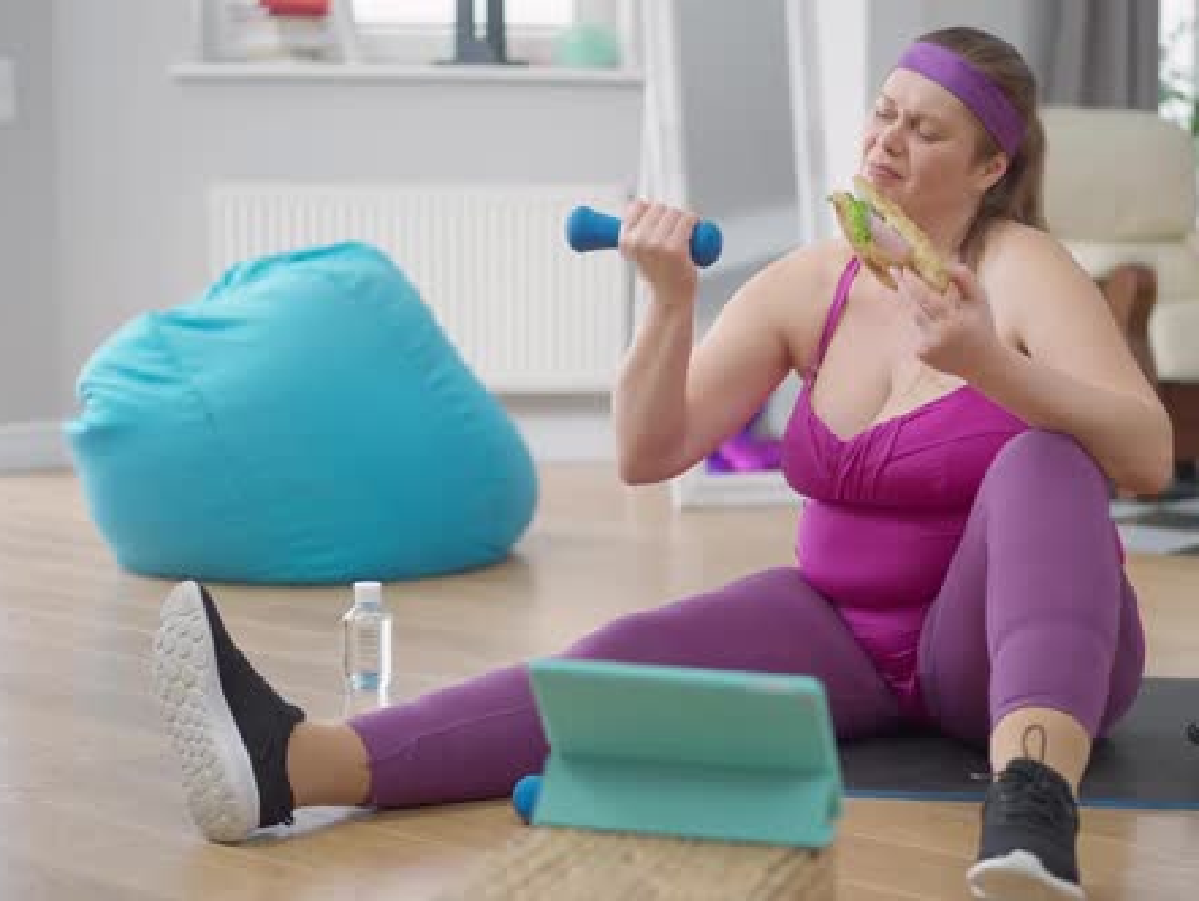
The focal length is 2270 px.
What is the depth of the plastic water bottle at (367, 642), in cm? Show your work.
Edges: (367, 581), (367, 696)
Physical span ≈ 14.5 cm
Span in the image = 696 - 581 = 115 px
Distance = focal length * physical span / span in the image = 2270 * 14.5 / 115 = 286.2 cm
